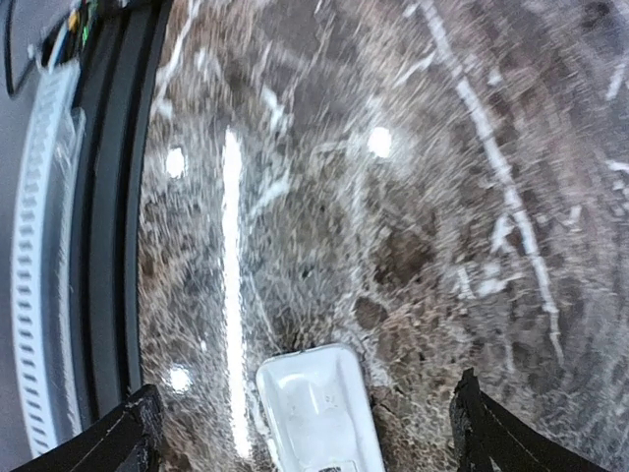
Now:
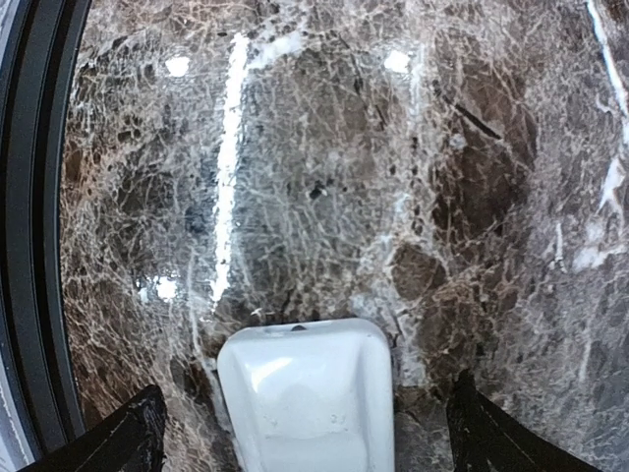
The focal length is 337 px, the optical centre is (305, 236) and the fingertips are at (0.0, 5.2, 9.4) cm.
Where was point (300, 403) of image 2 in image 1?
[308, 393]
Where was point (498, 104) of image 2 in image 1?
[410, 202]
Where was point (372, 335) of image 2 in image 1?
[344, 348]
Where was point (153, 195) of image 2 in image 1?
[207, 283]
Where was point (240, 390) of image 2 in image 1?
[271, 391]
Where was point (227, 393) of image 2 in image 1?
[263, 395]
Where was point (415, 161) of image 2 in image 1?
[360, 248]
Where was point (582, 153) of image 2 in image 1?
[472, 220]
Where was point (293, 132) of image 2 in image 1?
[288, 240]
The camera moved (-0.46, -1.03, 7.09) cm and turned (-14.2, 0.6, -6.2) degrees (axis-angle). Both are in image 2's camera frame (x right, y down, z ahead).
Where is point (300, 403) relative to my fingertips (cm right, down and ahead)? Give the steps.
Same point in image 1: (308, 393)
Lens distortion: large, but it has little effect on this depth
With the camera's turn undone = (308, 393) rotated by (14.2, -0.6, 6.2) degrees = (293, 300)
Disparity in y = 300 - 403 = -103 px
Pixels from centre = 300 - 236 = 64 px
Depth = (focal length * move down - pixels from centre * move ahead) / disparity = (337 * (-1.03) - 64 * 7.09) / (-103) = (-347.11 - 453.76) / (-103) = -800.87 / (-103) = 7.8 cm
Right of the camera: about -0.1 cm
Down from the camera: about 4.2 cm
Offset = (right, down, depth) - fingertips = (-0.1, 4.2, 7.8) - (0.0, 5.2, 9.4) = (-0.1, -1.0, -1.6) cm
Is that point where the fingertips would close? maybe
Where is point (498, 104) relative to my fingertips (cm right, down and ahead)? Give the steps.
Same point in image 1: (410, 202)
Lens distortion: too large to triangulate
Estimated depth: about 8.6 cm
Right of the camera: about 5.9 cm
Down from the camera: about -4.0 cm
Offset = (right, down, depth) - fingertips = (5.9, -4.0, 8.6) - (0.0, 5.2, 9.4) = (5.9, -9.2, -0.8) cm
Is that point where the fingertips would close? no
